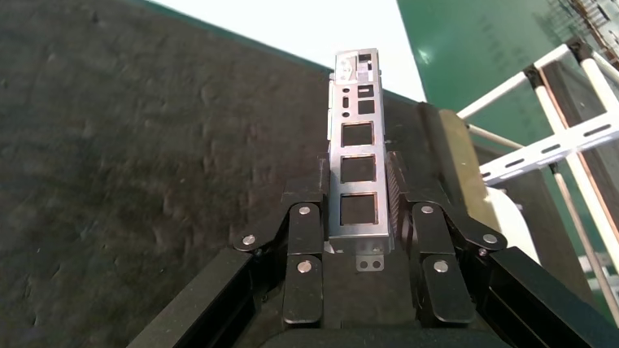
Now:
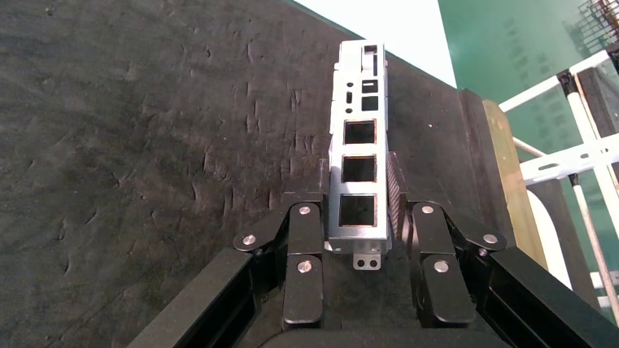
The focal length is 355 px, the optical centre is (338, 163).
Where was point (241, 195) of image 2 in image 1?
[202, 232]
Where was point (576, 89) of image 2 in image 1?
[542, 83]
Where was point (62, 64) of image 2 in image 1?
[19, 131]
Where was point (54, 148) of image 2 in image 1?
[16, 211]
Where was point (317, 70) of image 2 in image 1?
[271, 102]
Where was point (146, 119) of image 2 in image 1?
[105, 172]
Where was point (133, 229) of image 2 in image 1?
[98, 278]
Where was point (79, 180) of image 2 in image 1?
[42, 239]
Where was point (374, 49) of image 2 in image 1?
moved
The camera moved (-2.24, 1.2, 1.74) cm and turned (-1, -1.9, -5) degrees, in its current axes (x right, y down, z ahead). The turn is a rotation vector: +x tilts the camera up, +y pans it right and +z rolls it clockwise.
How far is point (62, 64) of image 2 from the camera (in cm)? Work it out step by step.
Same point in image 1: (19, 131)
Lens distortion: small
With the camera's turn undone = (19, 131) rotated by (1, 1.9, 5) degrees = (43, 99)
Disparity in y = 99 − 64 = 35 px
Pixels from centre = 99 − 163 = -64 px
Depth = (focal length × move down − pixels from centre × move ahead) ÷ disparity = (355 × 1.2 − (-64) × 1.74) ÷ 35 = (426 − (-111.36)) ÷ 35 = 537.36 ÷ 35 = 15.4 cm
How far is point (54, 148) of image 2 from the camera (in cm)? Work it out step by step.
Same point in image 1: (16, 211)
Lens distortion: small
With the camera's turn undone = (16, 211) rotated by (1, 1.9, 5) degrees = (35, 177)
Disparity in y = 177 − 148 = 29 px
Pixels from centre = 177 − 163 = 14 px
Depth = (focal length × move down − pixels from centre × move ahead) ÷ disparity = (355 × 1.2 − 14 × 1.74) ÷ 29 = (426 − 24.36) ÷ 29 = 401.64 ÷ 29 = 13.8 cm
